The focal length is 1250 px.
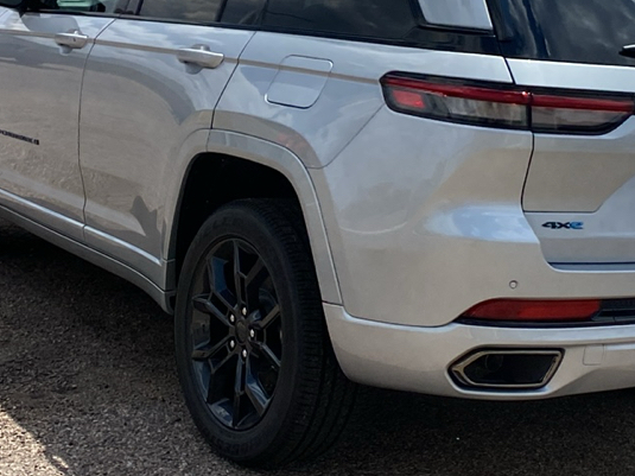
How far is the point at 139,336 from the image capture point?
5189 mm

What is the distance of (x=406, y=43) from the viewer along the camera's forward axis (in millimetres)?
3346

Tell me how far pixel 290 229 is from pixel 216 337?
1.79ft

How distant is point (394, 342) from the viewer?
3.32 meters

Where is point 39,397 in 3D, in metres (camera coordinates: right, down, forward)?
(-0.92, 0.53, 4.47)

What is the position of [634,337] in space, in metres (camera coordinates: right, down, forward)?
(0.85, 0.27, 3.31)

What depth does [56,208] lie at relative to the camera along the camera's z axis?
502 centimetres

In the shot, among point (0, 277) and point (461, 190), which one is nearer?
point (461, 190)

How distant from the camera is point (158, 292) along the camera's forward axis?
433 cm

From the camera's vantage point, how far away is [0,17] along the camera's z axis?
5584 millimetres

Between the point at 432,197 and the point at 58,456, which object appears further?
the point at 58,456

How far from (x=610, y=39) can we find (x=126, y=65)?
72.9 inches

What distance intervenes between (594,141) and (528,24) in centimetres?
36

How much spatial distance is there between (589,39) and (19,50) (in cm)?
279

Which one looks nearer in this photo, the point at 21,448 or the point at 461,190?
the point at 461,190

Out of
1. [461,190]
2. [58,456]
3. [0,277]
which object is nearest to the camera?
[461,190]

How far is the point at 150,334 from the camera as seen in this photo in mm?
5227

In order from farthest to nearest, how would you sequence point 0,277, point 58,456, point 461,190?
point 0,277, point 58,456, point 461,190

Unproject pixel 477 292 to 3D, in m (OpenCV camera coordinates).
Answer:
(0.41, 0.14, 3.20)

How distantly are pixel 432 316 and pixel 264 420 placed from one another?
2.38 ft

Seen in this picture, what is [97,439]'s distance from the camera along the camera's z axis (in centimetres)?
412

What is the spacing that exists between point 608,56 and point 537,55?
0.23 metres

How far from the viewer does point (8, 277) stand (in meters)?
5.93
